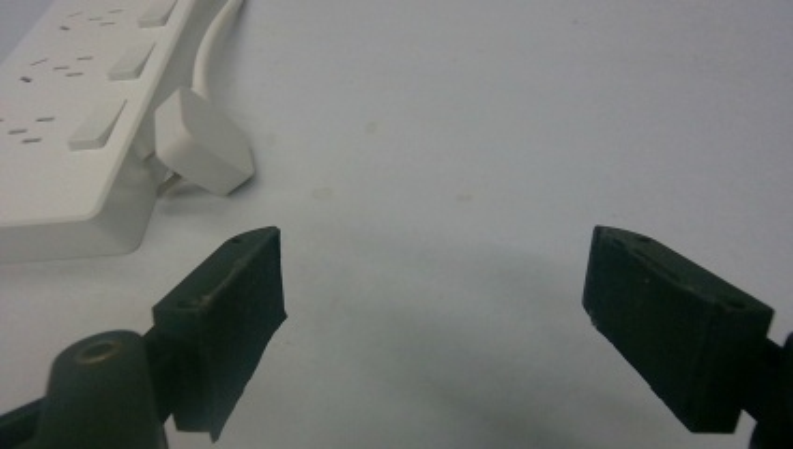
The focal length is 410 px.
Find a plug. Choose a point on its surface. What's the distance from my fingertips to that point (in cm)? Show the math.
Where the fingertips would meet: at (427, 247), depth ≈ 11.2 cm
Plug: at (202, 150), depth ≈ 15.1 cm
Ahead = object depth - fingertip depth = 15.1 - 11.2 = 3.9 cm
Right of the fingertips ≈ -8.0 cm
Down from the fingertips ≈ -3.4 cm
Distance = √(ahead² + right² + down²) = √(3.9² + (-8.0)² + (-3.4)²) = 9.5 cm
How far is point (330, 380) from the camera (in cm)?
12.9
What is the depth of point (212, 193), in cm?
17.6
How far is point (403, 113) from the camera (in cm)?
19.8
